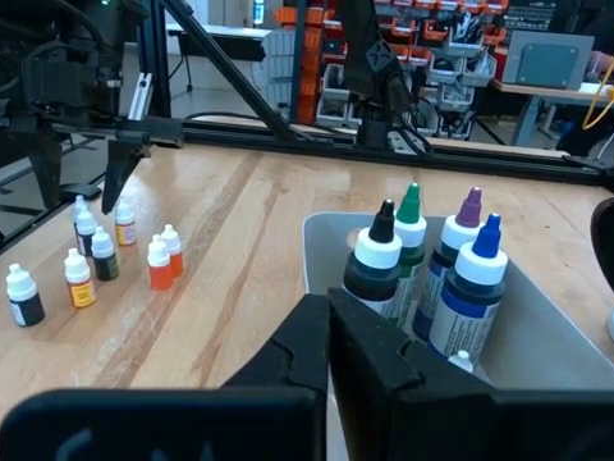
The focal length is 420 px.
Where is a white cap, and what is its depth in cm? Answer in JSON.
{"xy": [77, 270], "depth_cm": 31.2}
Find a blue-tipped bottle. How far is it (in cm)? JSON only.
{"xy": [472, 292], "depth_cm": 24.3}
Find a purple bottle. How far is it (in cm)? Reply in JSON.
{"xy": [461, 226], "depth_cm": 27.0}
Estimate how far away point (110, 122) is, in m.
0.37
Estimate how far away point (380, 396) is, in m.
0.06
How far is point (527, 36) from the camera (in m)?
1.91
